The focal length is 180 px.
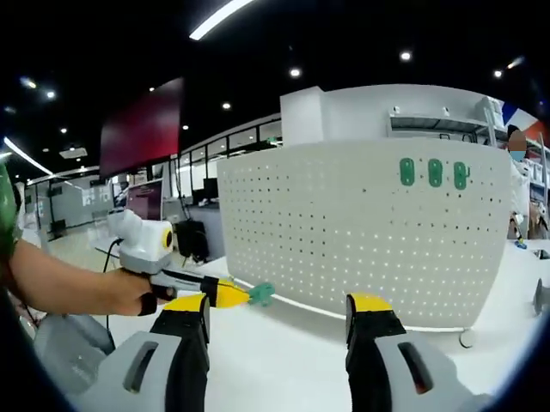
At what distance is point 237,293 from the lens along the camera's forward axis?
215 millimetres

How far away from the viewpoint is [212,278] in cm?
23.4

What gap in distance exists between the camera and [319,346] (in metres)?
0.271

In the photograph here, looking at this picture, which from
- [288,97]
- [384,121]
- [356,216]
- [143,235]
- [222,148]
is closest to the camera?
[143,235]

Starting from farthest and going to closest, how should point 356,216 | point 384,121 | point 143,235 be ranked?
1. point 384,121
2. point 356,216
3. point 143,235

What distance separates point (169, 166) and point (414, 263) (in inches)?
261.57

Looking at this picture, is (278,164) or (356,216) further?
(278,164)

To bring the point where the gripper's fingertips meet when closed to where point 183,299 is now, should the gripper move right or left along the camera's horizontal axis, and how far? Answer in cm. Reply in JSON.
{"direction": "left", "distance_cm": 6.9}

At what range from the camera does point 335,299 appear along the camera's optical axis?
0.348 meters

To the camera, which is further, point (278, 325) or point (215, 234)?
point (215, 234)

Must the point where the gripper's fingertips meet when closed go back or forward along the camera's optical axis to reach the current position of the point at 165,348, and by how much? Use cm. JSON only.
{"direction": "back", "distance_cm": 8.1}

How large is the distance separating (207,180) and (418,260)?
3012 mm

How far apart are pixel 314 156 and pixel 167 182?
248.50 inches

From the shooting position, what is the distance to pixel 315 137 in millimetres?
2473

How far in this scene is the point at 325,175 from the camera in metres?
0.321

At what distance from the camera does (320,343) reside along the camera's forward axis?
0.911 feet

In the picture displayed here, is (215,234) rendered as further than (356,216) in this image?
Yes

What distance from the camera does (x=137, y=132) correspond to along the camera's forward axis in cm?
54.8

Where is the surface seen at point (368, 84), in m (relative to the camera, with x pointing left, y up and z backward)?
(-1.402, 1.986, -2.042)

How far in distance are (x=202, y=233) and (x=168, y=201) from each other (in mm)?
3388

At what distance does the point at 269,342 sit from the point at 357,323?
0.312 meters

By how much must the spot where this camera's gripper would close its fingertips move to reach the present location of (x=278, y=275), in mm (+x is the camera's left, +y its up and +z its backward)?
(9, -102, -302)

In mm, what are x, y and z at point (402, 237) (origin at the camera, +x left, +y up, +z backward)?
(-211, -43, -254)

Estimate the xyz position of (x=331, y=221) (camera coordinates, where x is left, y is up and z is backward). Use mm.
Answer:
(-100, -18, -329)

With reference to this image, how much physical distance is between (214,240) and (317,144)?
2305 millimetres

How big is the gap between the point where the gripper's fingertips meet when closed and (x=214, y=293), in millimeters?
123

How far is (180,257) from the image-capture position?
2526mm
